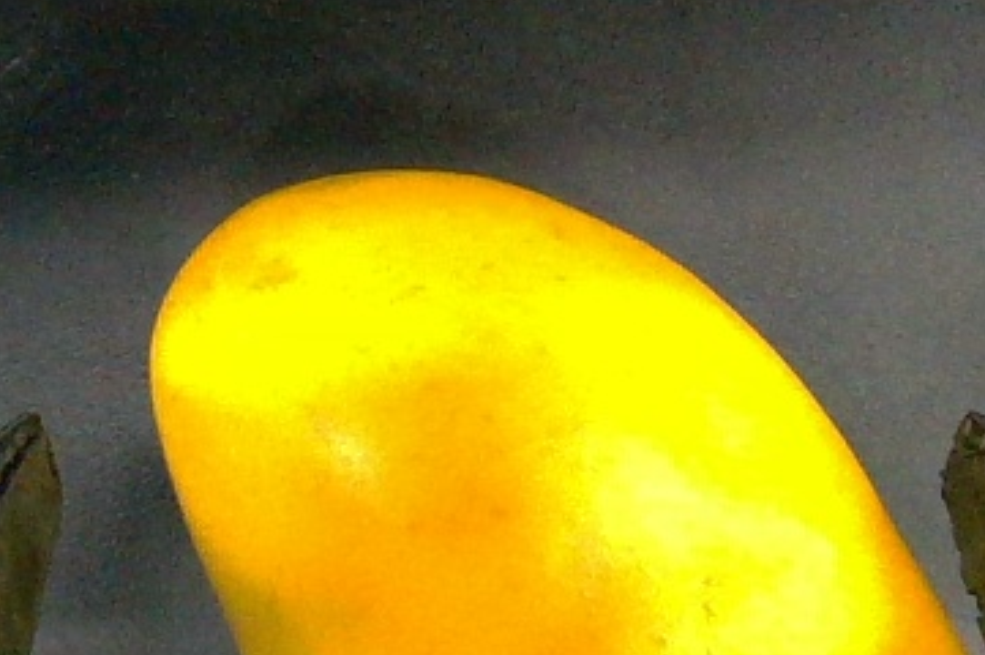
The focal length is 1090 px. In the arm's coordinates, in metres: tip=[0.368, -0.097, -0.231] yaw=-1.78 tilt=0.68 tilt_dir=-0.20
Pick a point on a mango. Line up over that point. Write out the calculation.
Mango: pixel (557, 569)
Going straight down, the gripper lands at: (476, 442)
Error right in the image ≈ 0.005 m
Error up in the image ≈ -0.007 m
Image right, in the arm's axes = (cos(yaw), sin(yaw)) = (cos(-1.78), sin(-1.78)) = (-0.208, -0.978)
Image up, in the arm's axes = (-sin(yaw), cos(yaw)) = (0.978, -0.208)
Move = error right · image right + error up · image up = 0.005 · (-0.208, -0.978) + (-0.007) · (0.978, -0.208) = (-0.008, -0.003) m
Target = tip + move = (0.368, -0.097) + (-0.008, -0.003) = (0.360, -0.100) m
Distance to move = √((-0.008)² + (-0.003)²) = 0.009 m
Lined up already (within 0.02 m)? 0.009 < 0.02, so yes
